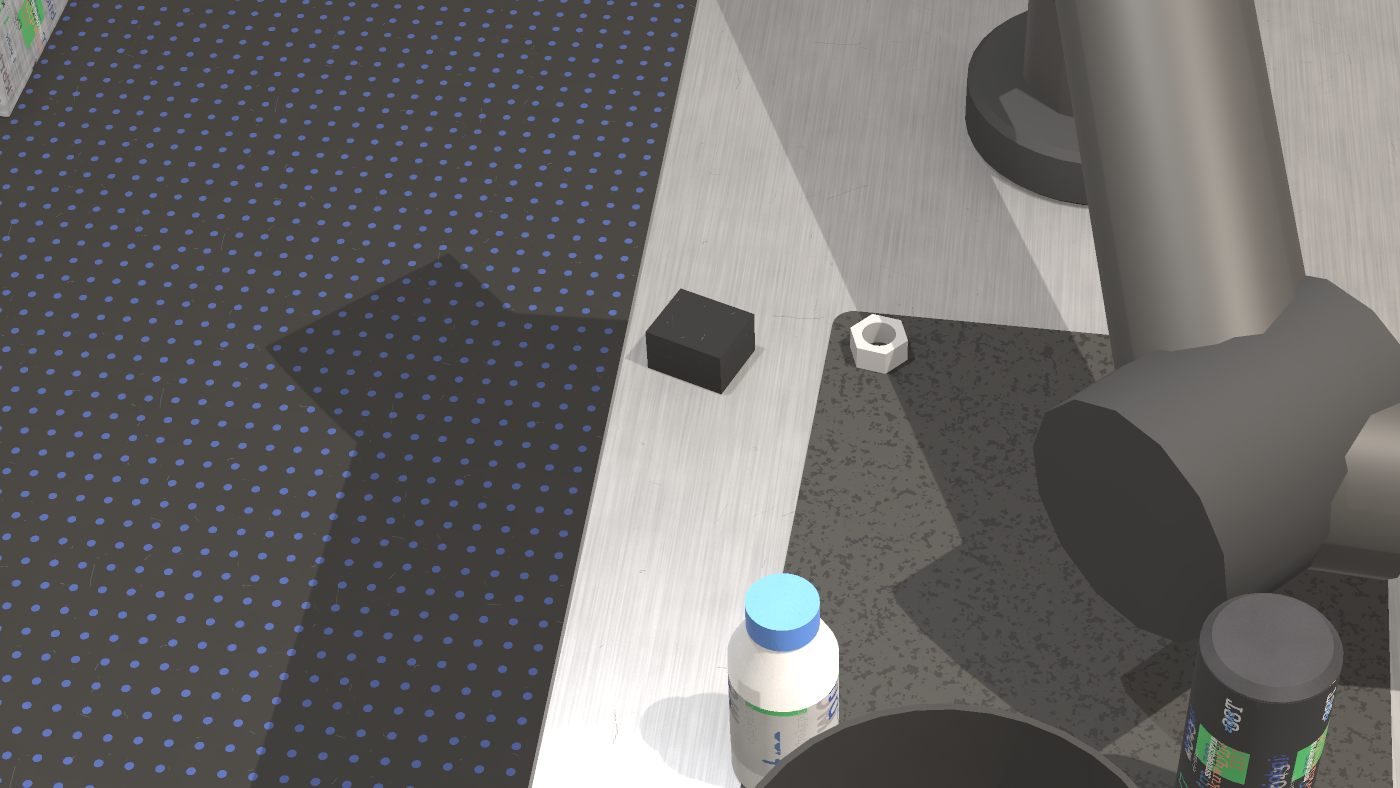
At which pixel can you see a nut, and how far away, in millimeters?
[878,333], 1253 millimeters

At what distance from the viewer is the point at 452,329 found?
7.846 ft

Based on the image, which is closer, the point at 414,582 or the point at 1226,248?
the point at 1226,248

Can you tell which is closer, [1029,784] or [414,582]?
[1029,784]

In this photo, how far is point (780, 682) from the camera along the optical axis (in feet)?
3.31

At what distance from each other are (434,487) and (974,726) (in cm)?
131.4

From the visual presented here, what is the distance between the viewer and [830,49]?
142.9 cm

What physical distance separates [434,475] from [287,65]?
64.0 cm

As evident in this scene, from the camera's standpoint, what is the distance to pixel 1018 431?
3.970 ft

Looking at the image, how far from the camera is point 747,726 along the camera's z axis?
3.395 feet

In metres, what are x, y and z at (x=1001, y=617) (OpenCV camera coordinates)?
(0.135, 0.100, 1.129)

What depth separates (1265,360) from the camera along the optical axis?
3.252 ft

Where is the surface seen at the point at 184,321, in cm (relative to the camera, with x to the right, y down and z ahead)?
(-49.3, -6.9, 241.2)

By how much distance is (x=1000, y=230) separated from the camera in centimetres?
131.5

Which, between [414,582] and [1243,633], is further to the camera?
[414,582]

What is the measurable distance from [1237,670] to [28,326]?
5.617ft

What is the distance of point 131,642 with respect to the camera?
2.13 metres

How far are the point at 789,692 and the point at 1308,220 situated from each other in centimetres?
46.3
